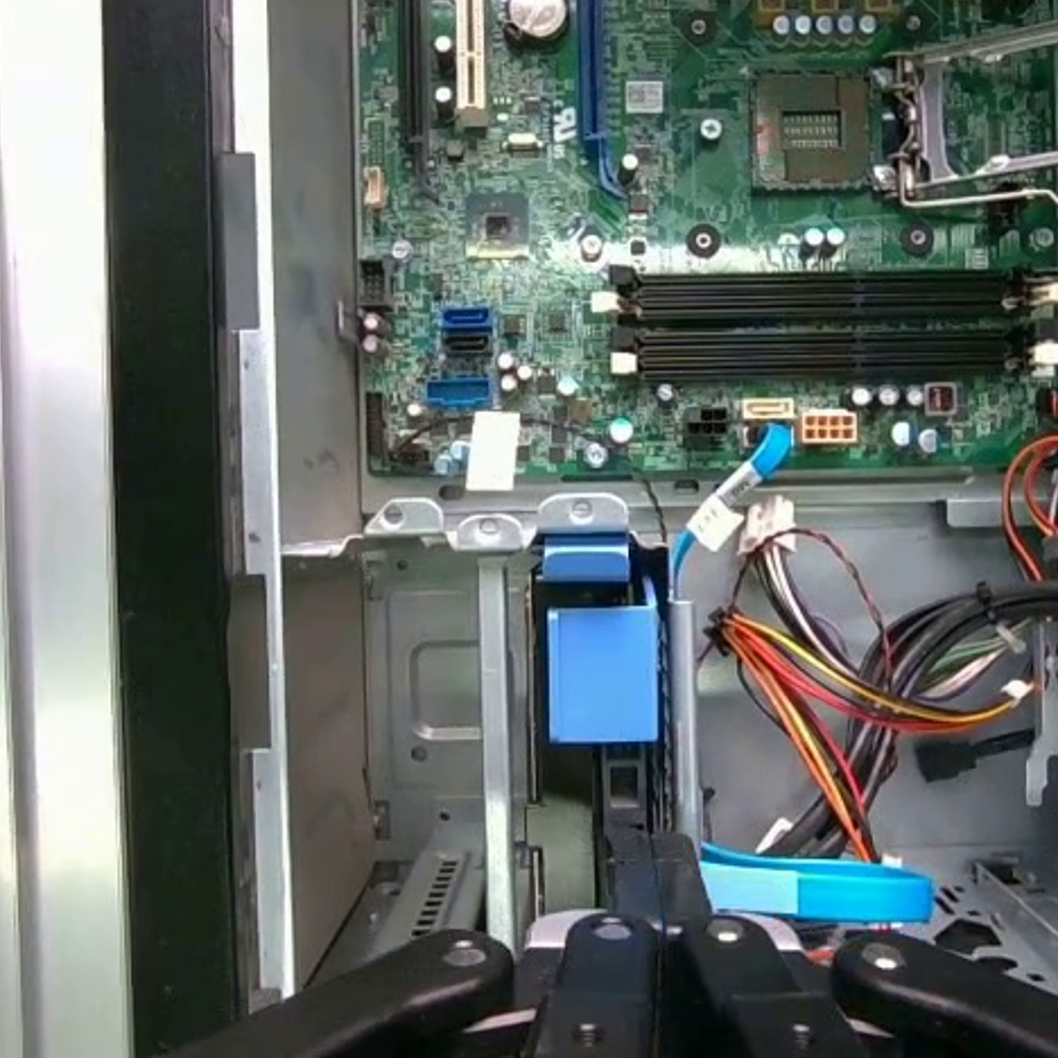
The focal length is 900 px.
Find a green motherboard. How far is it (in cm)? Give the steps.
Position in the image: (740, 129)
Edges: (360, 224), (1056, 224)
Size in pixels = 1056 − 360 = 696 px
Real size ≈ 24.5 cm
Distance from the camera = focal length × real size ÷ size in pixels = 900 × 24.5 ÷ 696 = 31.7 cm
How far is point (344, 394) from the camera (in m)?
0.300
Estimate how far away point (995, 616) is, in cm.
27.5
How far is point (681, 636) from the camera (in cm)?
18.4
